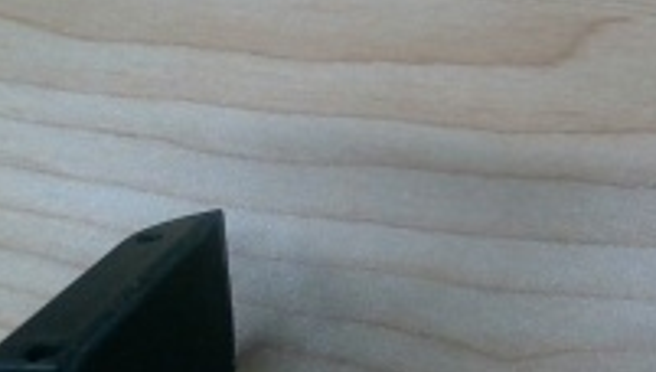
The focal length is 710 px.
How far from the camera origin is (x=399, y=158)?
4.62 inches

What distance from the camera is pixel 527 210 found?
0.357 feet

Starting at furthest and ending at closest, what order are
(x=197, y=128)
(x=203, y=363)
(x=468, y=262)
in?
(x=197, y=128) → (x=468, y=262) → (x=203, y=363)

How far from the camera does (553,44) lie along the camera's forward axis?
125 mm

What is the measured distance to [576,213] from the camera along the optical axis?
10.7 centimetres

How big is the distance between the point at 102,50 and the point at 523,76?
0.250 ft

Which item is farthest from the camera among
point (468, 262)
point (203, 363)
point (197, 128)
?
point (197, 128)

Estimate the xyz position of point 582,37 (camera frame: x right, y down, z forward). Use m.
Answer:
(0.046, -0.027, 0.124)

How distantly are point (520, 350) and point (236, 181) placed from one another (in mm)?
53

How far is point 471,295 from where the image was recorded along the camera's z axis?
0.339ft

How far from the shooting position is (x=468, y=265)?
0.347ft

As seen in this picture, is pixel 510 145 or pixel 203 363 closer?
pixel 203 363

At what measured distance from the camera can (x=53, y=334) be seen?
6.7cm

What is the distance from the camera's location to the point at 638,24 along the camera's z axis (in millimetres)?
124

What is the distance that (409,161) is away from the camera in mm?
117

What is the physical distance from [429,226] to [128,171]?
5.1cm

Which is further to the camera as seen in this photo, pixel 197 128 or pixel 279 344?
pixel 197 128

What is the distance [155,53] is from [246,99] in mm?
21

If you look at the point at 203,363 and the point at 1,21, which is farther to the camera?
the point at 1,21

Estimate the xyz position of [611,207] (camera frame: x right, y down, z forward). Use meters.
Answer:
(0.045, 0.003, 0.107)

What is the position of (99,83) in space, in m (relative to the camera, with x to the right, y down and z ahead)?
(-0.039, -0.018, 0.134)

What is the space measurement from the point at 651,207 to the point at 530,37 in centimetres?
3.9

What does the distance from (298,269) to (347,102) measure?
0.104ft
